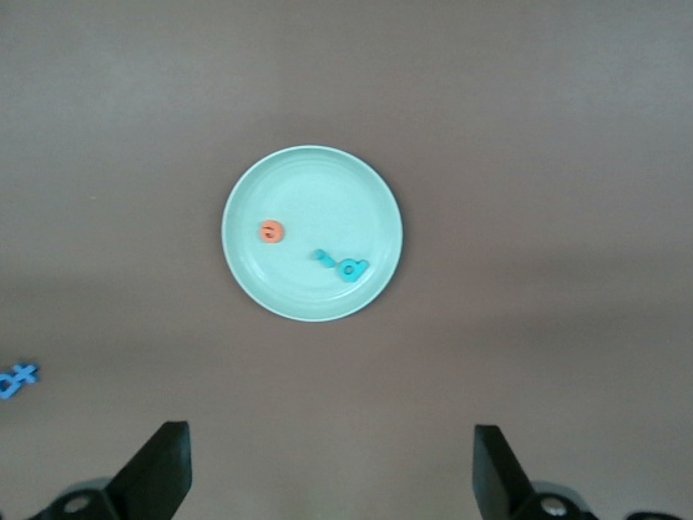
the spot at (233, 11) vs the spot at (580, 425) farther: The spot at (580, 425)
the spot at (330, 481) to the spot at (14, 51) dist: 62.7 cm
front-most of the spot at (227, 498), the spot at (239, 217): The spot at (239, 217)
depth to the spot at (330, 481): 63.9 cm
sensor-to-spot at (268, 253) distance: 56.2 cm
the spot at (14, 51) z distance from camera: 53.0 cm
